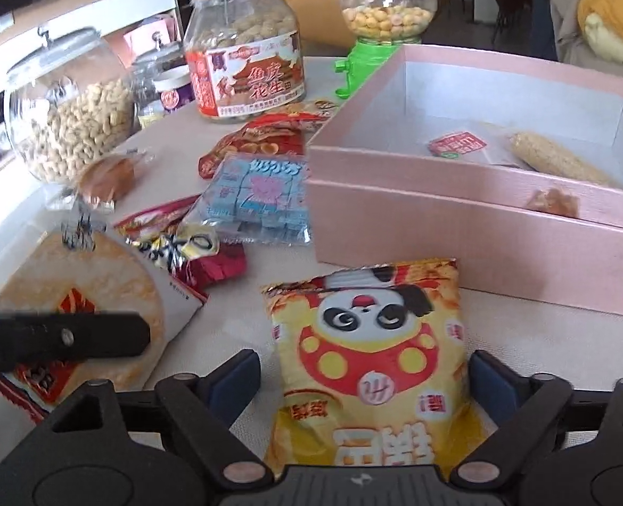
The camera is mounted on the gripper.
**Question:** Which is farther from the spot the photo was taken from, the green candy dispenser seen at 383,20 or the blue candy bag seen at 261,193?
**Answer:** The green candy dispenser.

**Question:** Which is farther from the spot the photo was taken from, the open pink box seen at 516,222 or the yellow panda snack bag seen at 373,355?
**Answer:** The open pink box.

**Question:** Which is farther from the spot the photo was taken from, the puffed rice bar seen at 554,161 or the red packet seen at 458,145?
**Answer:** The red packet.

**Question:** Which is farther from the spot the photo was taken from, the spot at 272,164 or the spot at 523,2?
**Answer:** The spot at 523,2.

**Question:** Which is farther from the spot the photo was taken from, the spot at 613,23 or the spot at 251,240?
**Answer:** The spot at 613,23.

